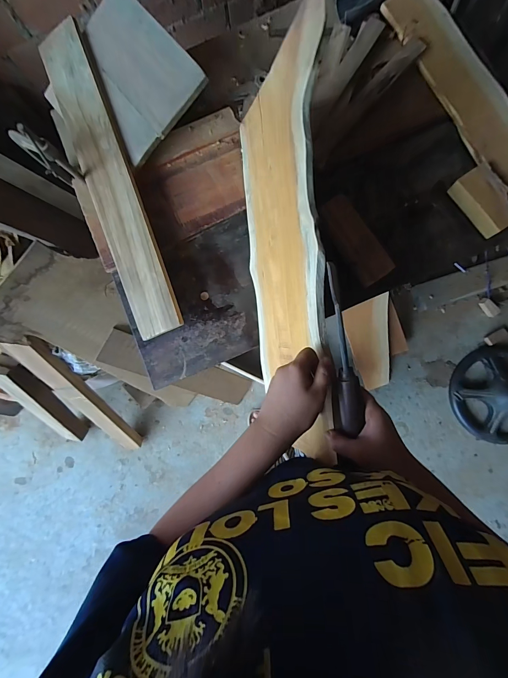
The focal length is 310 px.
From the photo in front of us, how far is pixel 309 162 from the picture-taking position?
0.433 meters

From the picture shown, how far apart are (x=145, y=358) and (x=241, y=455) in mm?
373

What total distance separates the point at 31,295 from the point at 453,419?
158.4cm

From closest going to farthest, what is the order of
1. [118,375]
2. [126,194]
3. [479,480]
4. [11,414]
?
[126,194]
[118,375]
[479,480]
[11,414]

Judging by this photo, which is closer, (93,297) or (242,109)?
(242,109)

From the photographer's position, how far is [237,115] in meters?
0.662

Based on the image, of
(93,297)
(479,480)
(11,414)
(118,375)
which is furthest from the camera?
(11,414)

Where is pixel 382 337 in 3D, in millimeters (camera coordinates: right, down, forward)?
(512, -6, 1255)

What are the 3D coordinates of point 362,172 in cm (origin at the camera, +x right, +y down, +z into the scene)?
(22.2, -34.0, 64.3)

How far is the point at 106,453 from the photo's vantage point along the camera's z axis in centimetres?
140.5

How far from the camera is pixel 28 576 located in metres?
1.356

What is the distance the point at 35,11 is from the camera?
2.536ft

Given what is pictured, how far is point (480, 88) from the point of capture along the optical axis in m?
0.609

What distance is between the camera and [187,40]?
97.2cm

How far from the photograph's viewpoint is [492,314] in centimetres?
133.4

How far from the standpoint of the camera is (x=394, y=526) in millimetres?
218

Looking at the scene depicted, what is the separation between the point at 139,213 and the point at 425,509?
2.125ft

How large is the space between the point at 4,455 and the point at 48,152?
150.8 cm

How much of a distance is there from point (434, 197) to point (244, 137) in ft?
1.331

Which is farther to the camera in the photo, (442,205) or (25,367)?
(25,367)

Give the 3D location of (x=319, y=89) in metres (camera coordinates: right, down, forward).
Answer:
(0.132, -0.505, 0.636)

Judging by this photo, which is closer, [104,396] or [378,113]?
[378,113]

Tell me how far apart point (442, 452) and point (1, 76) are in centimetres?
196.0
